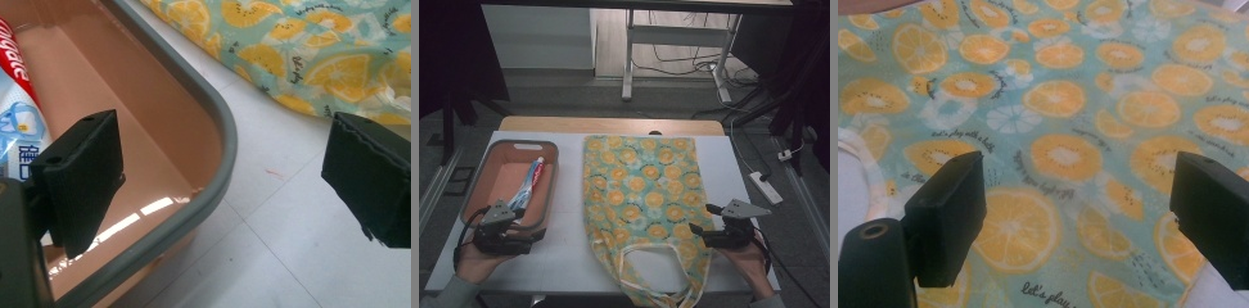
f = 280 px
- is the camera less than 0.1 m away from pixel x=1162, y=158
Yes or no?
= no
- Can you tell if the fabric seen at x=1071, y=154 is more than 0.08 m away from the camera? Yes or no?
= yes
- Of pixel x=1218, y=70 and pixel x=953, y=144, which sits deeper in the scene?
= pixel x=1218, y=70
- How far into the scene is pixel x=1225, y=75, counting from the camera? Give it in meters.
= 0.242
